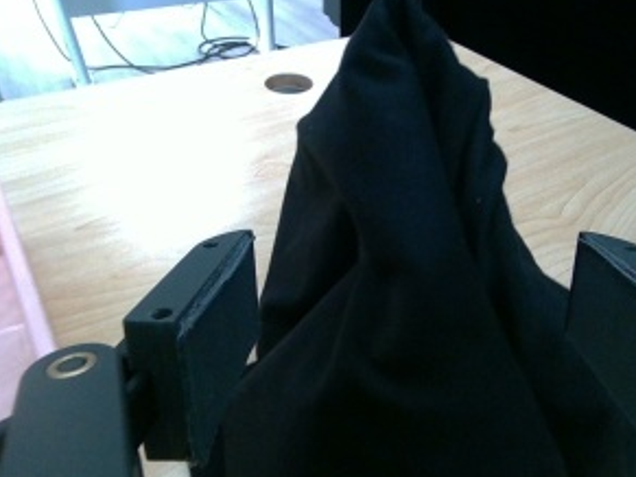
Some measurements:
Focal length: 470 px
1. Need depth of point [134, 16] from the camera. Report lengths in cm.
approx. 233.6cm
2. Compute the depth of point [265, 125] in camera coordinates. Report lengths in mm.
approx. 426mm
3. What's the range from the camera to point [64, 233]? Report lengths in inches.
approx. 12.7in
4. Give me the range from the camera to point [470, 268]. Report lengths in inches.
approx. 4.7in
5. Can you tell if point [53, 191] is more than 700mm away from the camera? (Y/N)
N
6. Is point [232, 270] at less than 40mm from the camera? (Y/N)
N
